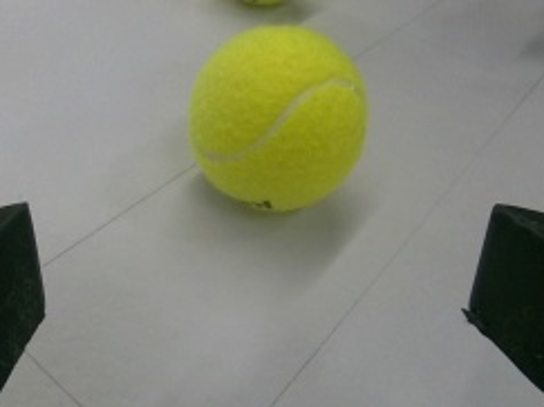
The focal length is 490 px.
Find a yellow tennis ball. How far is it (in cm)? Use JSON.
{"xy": [276, 101], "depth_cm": 15.3}
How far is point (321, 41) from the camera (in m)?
0.165
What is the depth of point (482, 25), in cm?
33.9
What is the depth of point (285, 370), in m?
0.152
